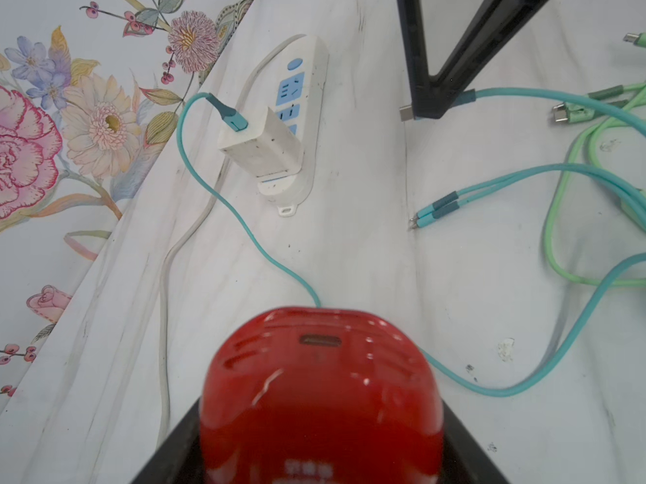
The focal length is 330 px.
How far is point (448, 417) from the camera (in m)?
0.081
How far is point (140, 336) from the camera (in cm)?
37.9
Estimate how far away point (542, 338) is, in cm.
19.1
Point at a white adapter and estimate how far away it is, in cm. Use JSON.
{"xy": [264, 144], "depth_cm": 27.0}
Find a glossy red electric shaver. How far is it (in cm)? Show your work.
Location: (319, 378)
Endpoints: (200, 417), (443, 417)
Size in pixels = 443 − 200 = 243 px
True size ≈ 5.2 cm
Distance from the camera = focal length × true size ÷ size in pixels = 330 × 5.2 ÷ 243 = 7.1 cm
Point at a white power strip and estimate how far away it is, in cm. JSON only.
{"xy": [307, 68], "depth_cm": 35.6}
